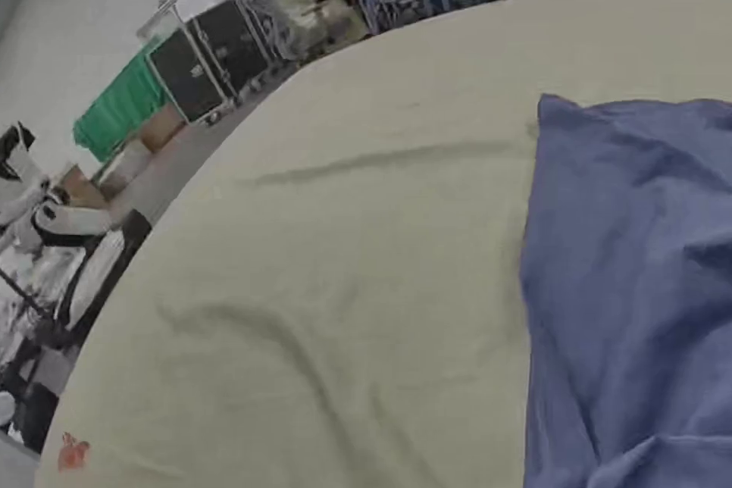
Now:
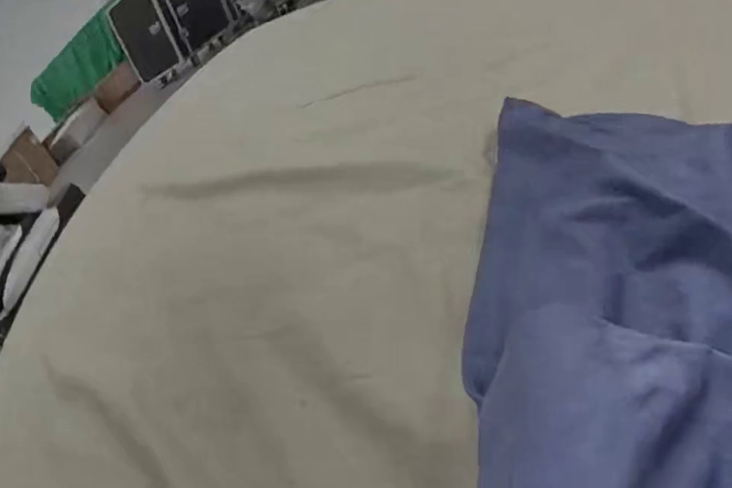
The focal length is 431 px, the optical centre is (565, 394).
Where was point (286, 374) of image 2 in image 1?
[402, 260]
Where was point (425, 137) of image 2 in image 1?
[487, 126]
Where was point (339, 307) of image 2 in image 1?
[439, 221]
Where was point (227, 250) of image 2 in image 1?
[342, 204]
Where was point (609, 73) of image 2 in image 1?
[617, 76]
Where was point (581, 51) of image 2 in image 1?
[596, 63]
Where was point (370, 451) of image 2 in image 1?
[465, 289]
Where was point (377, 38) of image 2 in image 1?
[432, 64]
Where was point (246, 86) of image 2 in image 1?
[322, 107]
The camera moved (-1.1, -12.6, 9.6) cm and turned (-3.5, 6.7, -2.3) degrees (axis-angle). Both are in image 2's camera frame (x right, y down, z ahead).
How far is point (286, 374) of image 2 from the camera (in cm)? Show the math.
Match in image 1: (402, 260)
Lens distortion: too large to triangulate
Depth by eye: about 21.2 cm
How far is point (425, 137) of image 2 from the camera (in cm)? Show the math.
Match in image 1: (487, 126)
Lens distortion: too large to triangulate
Depth by eye: about 30.0 cm
